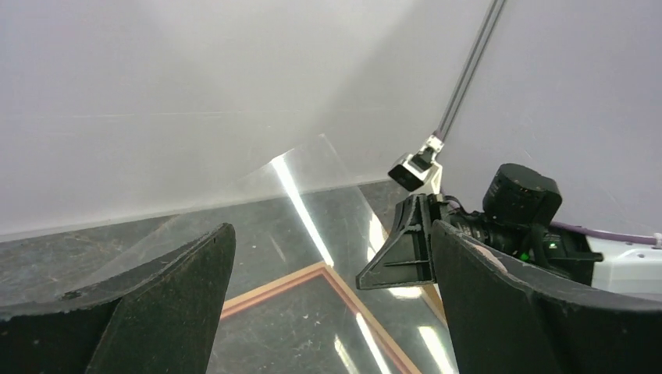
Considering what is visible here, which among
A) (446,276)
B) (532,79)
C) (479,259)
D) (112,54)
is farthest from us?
(532,79)

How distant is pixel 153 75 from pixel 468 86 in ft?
2.724

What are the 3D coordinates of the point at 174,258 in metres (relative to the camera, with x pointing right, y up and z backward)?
(-0.049, -0.021, -0.101)

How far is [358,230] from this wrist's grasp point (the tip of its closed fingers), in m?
0.723

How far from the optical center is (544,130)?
83.3 centimetres

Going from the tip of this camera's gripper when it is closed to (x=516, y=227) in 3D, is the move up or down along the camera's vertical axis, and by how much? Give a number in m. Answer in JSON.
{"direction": "down", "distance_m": 0.024}

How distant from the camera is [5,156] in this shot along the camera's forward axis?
22.87 inches

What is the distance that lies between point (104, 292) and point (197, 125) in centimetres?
69.8

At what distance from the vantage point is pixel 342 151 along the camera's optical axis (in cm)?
95.3

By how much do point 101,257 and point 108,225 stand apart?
8.8 centimetres

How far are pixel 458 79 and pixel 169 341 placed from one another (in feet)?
3.489

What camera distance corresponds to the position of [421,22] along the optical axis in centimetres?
82.2

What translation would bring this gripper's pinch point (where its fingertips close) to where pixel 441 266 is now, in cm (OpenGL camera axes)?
(4.4, -1.3, 1.5)

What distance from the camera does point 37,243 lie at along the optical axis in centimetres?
64.0

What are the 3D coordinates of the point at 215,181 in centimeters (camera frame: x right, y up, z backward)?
(-29.2, 1.7, -81.2)

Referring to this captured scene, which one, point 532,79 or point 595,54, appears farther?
point 532,79

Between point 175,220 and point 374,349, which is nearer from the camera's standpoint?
point 374,349

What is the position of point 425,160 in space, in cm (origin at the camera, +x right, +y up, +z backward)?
(10.6, 3.3, -40.3)

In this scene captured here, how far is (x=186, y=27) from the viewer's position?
0.595 m

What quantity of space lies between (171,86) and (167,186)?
0.765 feet

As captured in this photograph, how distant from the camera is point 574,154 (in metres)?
0.783

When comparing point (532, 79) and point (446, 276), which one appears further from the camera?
point (532, 79)

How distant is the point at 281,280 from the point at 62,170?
0.469 m

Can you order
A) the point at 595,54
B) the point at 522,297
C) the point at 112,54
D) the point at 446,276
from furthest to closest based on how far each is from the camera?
1. the point at 595,54
2. the point at 112,54
3. the point at 446,276
4. the point at 522,297

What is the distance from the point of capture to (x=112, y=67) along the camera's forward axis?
0.577 meters

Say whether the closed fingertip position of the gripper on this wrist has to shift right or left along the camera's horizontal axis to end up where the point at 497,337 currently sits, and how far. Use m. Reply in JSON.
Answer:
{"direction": "right", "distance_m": 0.044}

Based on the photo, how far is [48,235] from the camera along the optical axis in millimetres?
659
